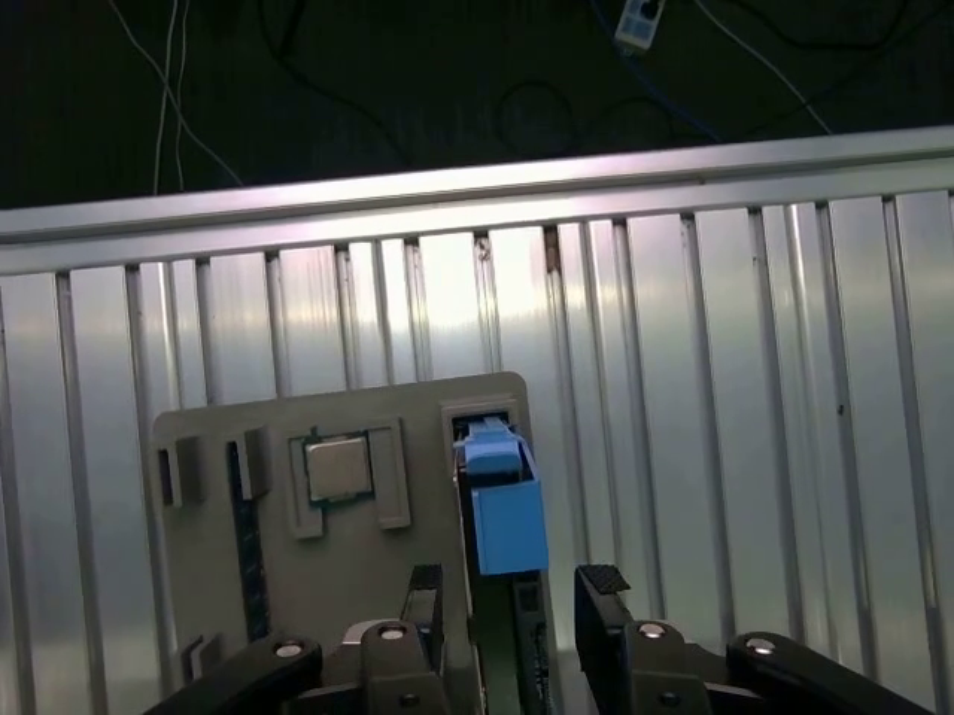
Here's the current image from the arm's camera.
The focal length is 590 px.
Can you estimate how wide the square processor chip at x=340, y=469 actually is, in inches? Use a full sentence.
The width across the square processor chip at x=340, y=469 works out to 1.3 in.
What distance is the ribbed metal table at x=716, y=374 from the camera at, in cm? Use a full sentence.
Relative to the camera, the ribbed metal table at x=716, y=374 sits at a depth of 34.0 cm.
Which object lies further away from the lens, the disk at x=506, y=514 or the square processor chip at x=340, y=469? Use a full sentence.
Of the two, the disk at x=506, y=514 and the square processor chip at x=340, y=469, the farther is the square processor chip.
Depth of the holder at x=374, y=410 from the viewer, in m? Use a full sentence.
The range from the camera to the holder at x=374, y=410 is 0.326 m.
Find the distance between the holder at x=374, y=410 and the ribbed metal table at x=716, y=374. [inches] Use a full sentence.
A straight line from the holder at x=374, y=410 to the ribbed metal table at x=716, y=374 would be 7.7 in long.
